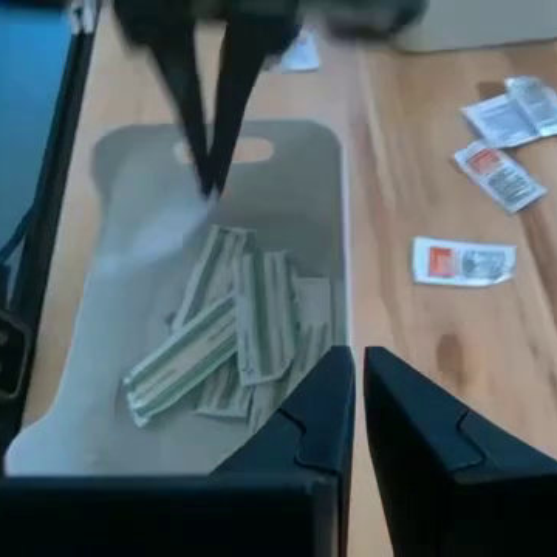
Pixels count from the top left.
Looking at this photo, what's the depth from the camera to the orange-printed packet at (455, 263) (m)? 0.320 m
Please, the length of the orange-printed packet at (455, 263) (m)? 0.063 m
